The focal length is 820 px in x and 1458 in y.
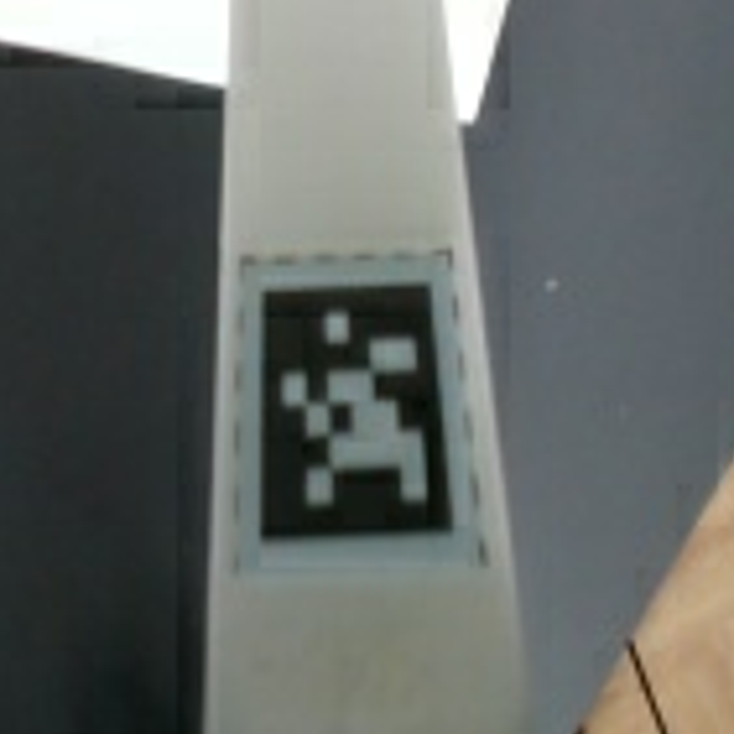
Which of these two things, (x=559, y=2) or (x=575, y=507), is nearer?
(x=559, y=2)

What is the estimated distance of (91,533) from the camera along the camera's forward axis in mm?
333

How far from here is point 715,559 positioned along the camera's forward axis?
1787 millimetres

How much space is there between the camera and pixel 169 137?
245 mm

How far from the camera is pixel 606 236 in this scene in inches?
11.13

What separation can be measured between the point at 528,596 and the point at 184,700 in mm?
169

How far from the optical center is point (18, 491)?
1.032 feet

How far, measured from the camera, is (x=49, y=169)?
0.24 meters

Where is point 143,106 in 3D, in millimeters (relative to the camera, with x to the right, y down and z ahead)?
(-66, -43, 239)

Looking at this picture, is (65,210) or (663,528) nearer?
(65,210)

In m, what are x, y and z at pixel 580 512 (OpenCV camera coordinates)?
(0.091, 0.035, 0.357)

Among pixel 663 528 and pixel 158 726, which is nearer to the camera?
pixel 663 528

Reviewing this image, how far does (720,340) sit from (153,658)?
0.835 ft

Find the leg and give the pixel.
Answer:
(356,393)

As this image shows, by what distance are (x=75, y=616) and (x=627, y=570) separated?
24.9 cm

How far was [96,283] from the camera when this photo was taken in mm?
269

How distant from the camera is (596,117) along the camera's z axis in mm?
259

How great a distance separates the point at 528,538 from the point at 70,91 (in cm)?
22.0
